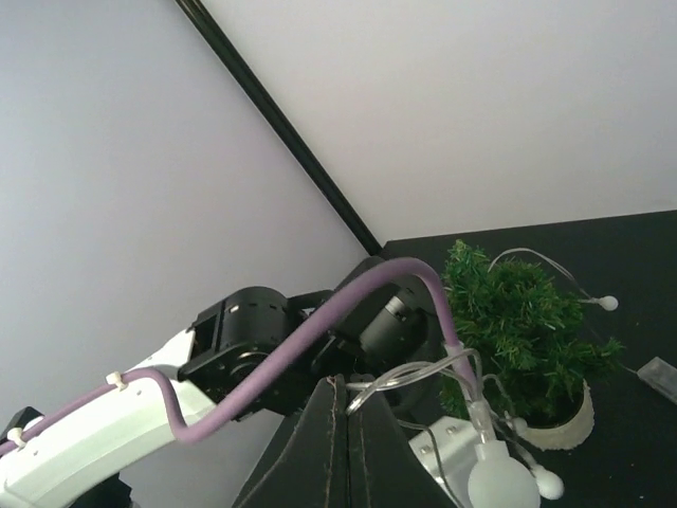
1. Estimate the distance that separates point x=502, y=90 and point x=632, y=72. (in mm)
about 171 mm
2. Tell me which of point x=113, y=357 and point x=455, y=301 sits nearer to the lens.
point x=455, y=301
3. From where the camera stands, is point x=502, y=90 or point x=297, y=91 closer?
point x=502, y=90
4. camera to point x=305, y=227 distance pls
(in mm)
about 1005 mm
